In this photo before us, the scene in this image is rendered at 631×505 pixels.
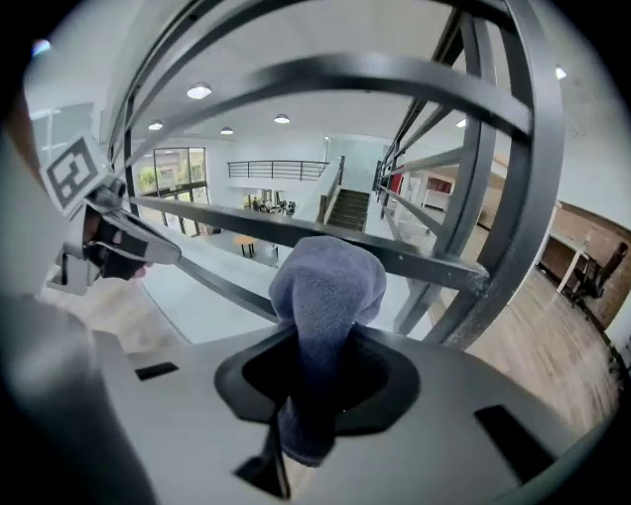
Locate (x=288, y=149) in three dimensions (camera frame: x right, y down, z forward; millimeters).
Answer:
(-1235, -4588, 5803)

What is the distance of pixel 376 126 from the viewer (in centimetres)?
414.3

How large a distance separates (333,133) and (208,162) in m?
6.191

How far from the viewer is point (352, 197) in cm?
528.9

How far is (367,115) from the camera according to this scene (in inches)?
158.31

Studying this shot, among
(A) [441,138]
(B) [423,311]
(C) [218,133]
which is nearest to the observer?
(B) [423,311]

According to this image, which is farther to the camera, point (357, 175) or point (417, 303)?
point (357, 175)

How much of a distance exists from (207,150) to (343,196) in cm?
708.5

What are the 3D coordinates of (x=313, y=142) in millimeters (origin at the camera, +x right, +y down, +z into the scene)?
(-120, -4561, 5339)

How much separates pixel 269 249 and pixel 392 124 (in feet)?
22.642

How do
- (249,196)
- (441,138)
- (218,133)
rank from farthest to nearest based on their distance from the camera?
1. (249,196)
2. (218,133)
3. (441,138)

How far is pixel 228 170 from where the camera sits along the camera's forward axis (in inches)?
280.03

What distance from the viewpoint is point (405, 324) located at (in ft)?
1.183

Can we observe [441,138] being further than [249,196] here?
No

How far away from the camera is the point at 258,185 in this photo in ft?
22.401

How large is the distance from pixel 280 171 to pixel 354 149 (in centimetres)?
364.2

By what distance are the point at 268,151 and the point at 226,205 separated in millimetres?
3983

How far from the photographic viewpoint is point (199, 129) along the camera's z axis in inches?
144.07

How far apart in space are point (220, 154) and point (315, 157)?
5.215 meters

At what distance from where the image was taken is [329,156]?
6495mm

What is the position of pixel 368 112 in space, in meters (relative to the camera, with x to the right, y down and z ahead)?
(1.880, -4.997, 3.950)

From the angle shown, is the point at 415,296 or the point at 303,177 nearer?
the point at 415,296

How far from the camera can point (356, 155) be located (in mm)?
6125
